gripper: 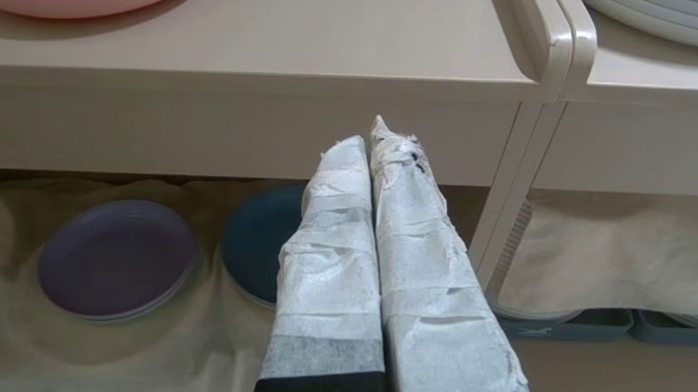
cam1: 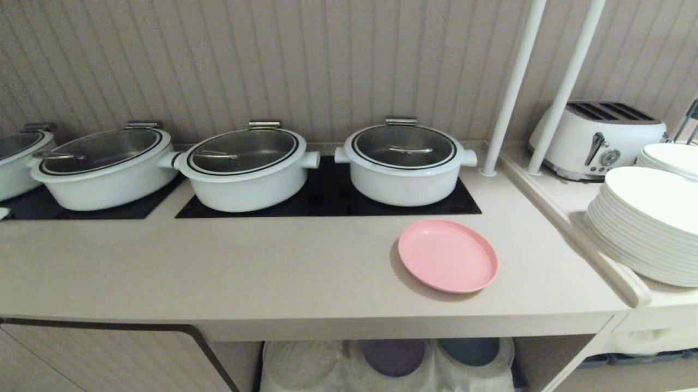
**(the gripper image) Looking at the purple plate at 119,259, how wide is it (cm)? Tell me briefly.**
18.9 cm wide.

